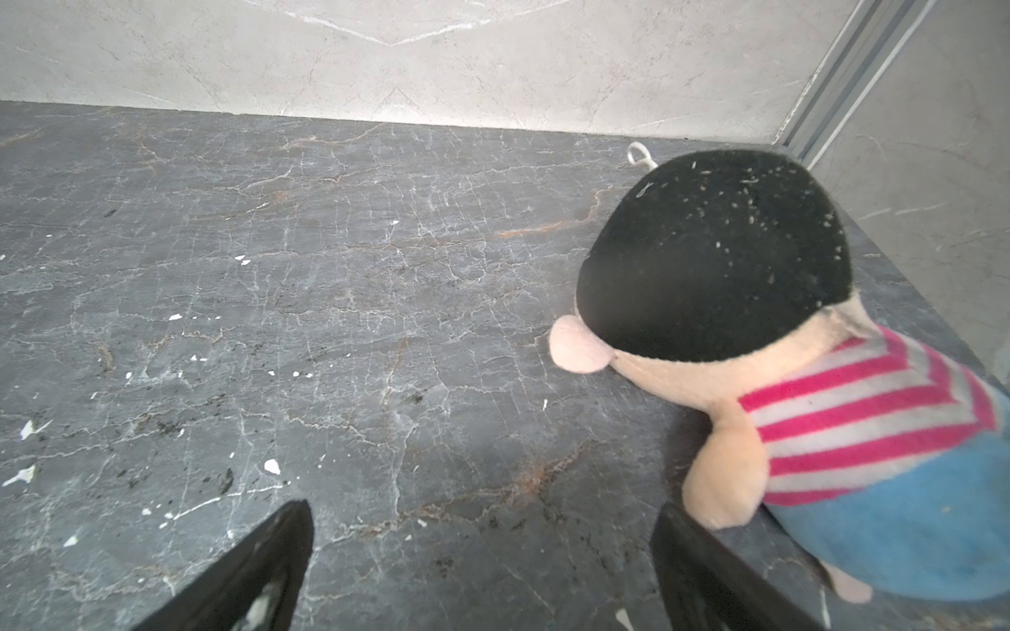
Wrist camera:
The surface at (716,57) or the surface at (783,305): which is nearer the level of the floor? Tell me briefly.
Of the surface at (716,57) and the surface at (783,305), the surface at (716,57) is lower.

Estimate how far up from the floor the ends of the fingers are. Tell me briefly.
To bring its tips level with the floor, the hand must descend 6.3 cm.

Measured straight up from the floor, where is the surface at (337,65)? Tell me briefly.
The surface at (337,65) is 3.3 cm above the floor.

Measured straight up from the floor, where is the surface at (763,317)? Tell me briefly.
The surface at (763,317) is 7.1 cm above the floor.

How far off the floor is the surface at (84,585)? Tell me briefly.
The surface at (84,585) is 0.0 cm above the floor.

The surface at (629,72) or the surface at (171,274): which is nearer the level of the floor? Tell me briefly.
Of the surface at (629,72) and the surface at (171,274), the surface at (171,274) is lower.

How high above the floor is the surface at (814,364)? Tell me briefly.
Measured up from the floor, the surface at (814,364) is at 6.1 cm.

